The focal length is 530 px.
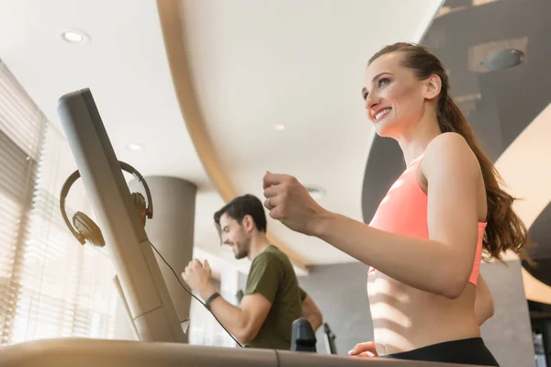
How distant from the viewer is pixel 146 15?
2.40 m

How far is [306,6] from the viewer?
2.53m

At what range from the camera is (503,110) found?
9.39 ft

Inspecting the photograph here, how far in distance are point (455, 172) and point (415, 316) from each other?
0.20 metres

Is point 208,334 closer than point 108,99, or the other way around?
point 108,99

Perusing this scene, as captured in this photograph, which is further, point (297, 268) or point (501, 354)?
point (297, 268)

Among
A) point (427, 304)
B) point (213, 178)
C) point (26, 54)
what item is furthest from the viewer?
point (213, 178)

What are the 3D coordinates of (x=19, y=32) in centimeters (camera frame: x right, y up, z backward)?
(-122, 72, -252)

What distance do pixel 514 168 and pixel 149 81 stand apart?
2380mm

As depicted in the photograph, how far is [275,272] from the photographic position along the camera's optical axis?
5.31 feet

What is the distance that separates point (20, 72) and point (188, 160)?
4.60ft

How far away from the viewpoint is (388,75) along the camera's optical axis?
923mm

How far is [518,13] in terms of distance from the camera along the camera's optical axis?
7.36ft

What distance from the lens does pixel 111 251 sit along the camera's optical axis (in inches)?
23.1

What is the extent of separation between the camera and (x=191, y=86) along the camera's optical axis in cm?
325

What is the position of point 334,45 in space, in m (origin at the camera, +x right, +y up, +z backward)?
(0.32, 0.74, -2.82)

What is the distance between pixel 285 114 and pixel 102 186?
3014 millimetres

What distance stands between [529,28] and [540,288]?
2.17 meters

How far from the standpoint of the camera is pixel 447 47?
8.34ft

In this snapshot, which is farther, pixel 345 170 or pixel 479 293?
pixel 345 170

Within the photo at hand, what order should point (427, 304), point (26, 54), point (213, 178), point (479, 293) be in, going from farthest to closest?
point (213, 178) → point (26, 54) → point (479, 293) → point (427, 304)

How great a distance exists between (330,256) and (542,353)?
3.91m

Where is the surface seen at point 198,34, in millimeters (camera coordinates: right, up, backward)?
(-400, 778, -2754)
